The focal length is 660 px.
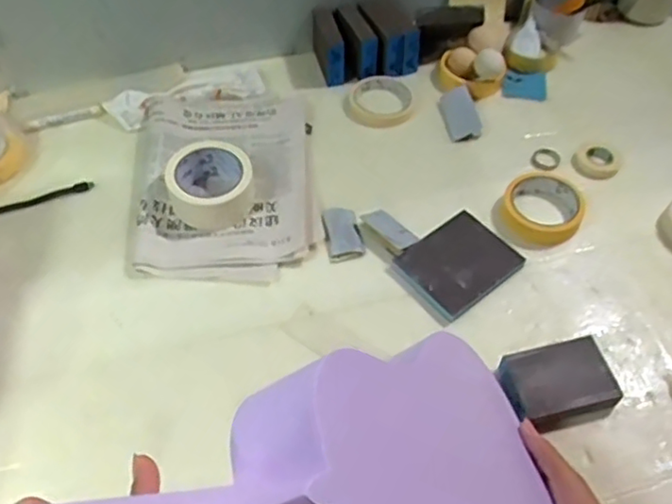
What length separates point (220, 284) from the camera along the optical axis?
0.71 metres

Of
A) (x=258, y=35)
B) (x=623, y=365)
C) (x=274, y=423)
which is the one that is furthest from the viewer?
(x=258, y=35)

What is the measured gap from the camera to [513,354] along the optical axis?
0.64 meters

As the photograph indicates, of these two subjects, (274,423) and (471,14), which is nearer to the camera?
(274,423)

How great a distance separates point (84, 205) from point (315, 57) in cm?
36.7

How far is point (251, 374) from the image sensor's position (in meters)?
0.67

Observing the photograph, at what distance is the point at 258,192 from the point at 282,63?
25.9cm

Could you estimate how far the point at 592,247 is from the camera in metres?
0.72

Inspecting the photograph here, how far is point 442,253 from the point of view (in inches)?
28.08

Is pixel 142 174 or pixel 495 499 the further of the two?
pixel 142 174

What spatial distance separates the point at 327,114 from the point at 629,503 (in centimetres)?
55.7

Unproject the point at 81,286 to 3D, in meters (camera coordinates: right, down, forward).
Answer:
(-0.275, 0.037, 0.713)

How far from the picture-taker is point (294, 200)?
0.79 meters

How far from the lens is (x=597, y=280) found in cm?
70.0

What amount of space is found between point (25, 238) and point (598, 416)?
0.65 metres

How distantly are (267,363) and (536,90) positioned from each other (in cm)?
48.0

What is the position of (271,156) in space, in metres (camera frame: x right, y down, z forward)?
(-0.080, -0.119, 0.820)

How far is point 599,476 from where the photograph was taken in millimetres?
596

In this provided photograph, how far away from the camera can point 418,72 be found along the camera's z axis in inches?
34.39

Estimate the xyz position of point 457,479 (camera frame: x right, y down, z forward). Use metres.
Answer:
(0.086, 0.162, 0.469)

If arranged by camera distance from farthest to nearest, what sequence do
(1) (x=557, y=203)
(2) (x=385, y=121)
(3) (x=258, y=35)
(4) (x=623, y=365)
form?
(3) (x=258, y=35) > (2) (x=385, y=121) > (1) (x=557, y=203) > (4) (x=623, y=365)

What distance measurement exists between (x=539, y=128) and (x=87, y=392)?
0.60m

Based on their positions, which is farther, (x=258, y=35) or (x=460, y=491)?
(x=258, y=35)
